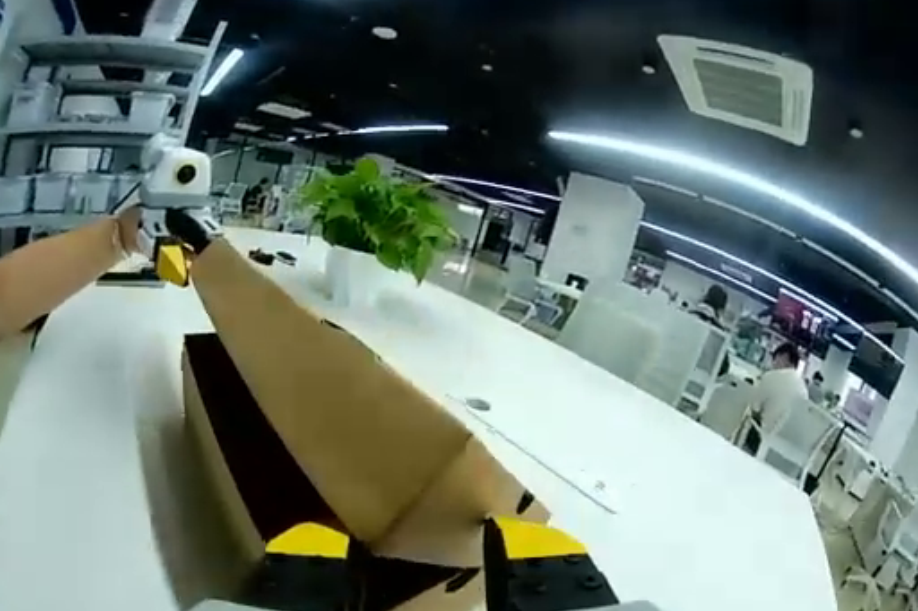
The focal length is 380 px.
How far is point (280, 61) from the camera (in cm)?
323.3
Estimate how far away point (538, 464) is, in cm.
41.9
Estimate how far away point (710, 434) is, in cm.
67.4
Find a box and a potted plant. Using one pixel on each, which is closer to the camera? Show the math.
Box: at (305, 430), depth ≈ 11.6 cm
Potted plant: at (377, 221), depth ≈ 75.3 cm
Compare the depths: 11.6 < 75.3
Answer: box
